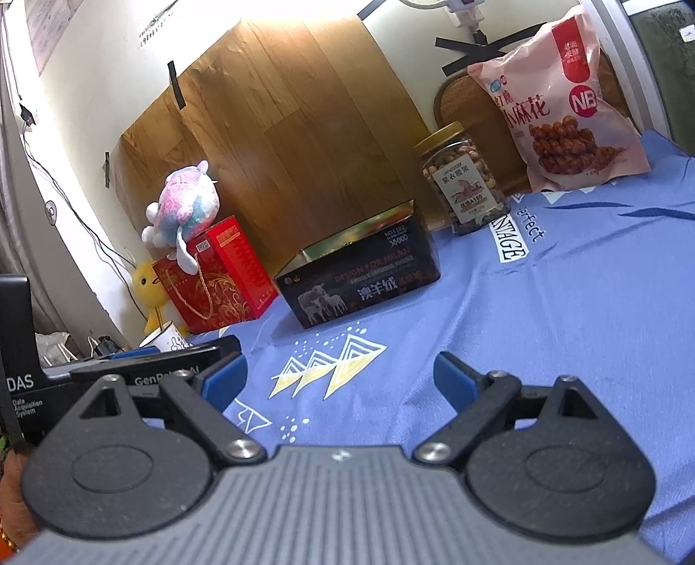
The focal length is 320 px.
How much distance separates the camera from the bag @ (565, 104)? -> 0.294 m
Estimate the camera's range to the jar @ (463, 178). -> 0.426 m
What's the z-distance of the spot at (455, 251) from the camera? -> 0.422 m
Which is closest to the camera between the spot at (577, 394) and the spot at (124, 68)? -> the spot at (577, 394)
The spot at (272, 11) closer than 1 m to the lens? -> yes
